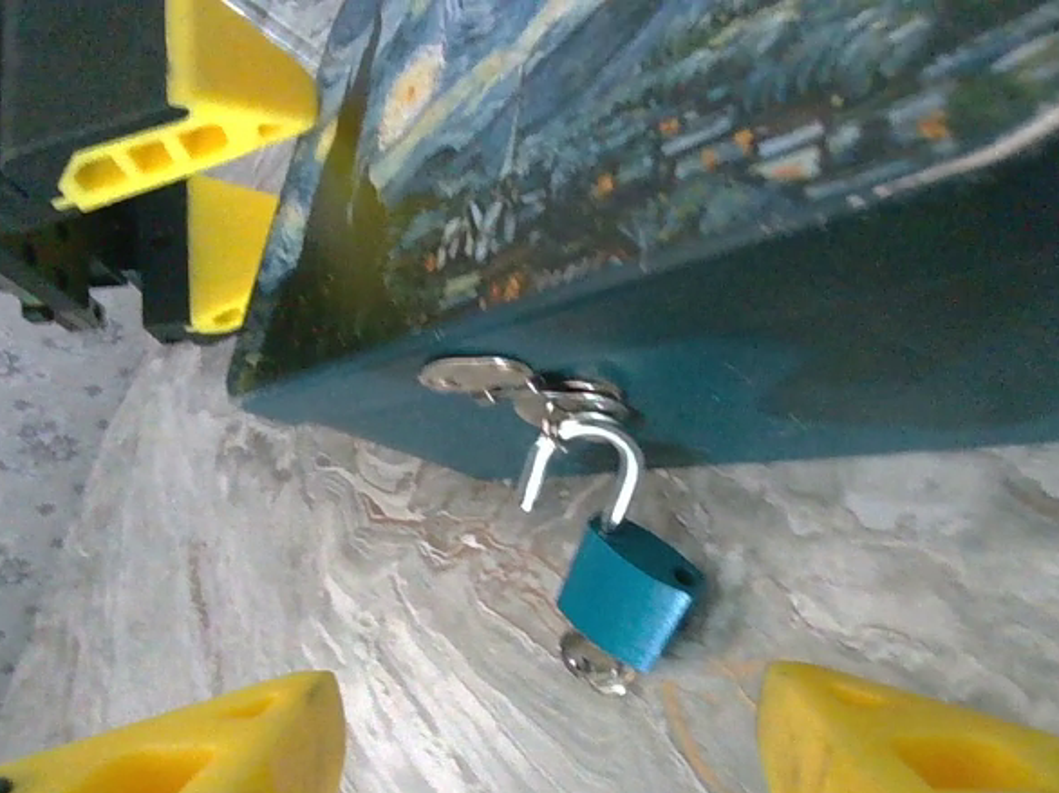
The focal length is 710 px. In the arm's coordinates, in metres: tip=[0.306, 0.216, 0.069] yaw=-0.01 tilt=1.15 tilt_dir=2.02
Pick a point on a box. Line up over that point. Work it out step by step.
Box: pixel (830, 362)
Where the gripper would land: (762, 732)
Gap right in the picture ≈ 0.043 m
Gap up in the picture ≈ 0.038 m
Picture right, in the arm's axes = (cos(yaw), sin(yaw)) = (cos(-0.01), sin(-0.01)) = (1.000, -0.010)
Picture up, in the arm's axes = (-sin(yaw), cos(yaw)) = (0.010, 1.000)
Move = gap right × picture right + gap up × picture up = 0.043 × (1.000, -0.010) + 0.038 × (0.010, 1.000) = (0.043, 0.038) m
New position = tip + move = (0.306, 0.216) + (0.043, 0.038) = (0.349, 0.254) m
Distance to move = √(0.043² + 0.038²) = 0.057 m
Lined up before the move (within 0.02 m)? 0.057 ≥ 0.02, so no
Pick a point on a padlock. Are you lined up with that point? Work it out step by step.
Padlock: pixel (627, 593)
Where the gripper would land: (762, 732)
Gap right in the picture ≈ -0.010 m
Gap up in the picture ≈ 0.024 m
Picture right, in the arm's axes = (cos(yaw), sin(yaw)) = (cos(-0.01), sin(-0.01)) = (1.000, -0.010)
Picture up, in the arm's axes = (-sin(yaw), cos(yaw)) = (0.010, 1.000)
Move = gap right × picture right + gap up × picture up = -0.010 × (1.000, -0.010) + 0.024 × (0.010, 1.000) = (-0.010, 0.024) m
New position = tip + move = (0.306, 0.216) + (-0.010, 0.024) = (0.296, 0.240) m
Distance to move = √((-0.010)² + 0.024²) = 0.026 m
Lined up (within 0.02 m)? 0.026 ≥ 0.02, so no
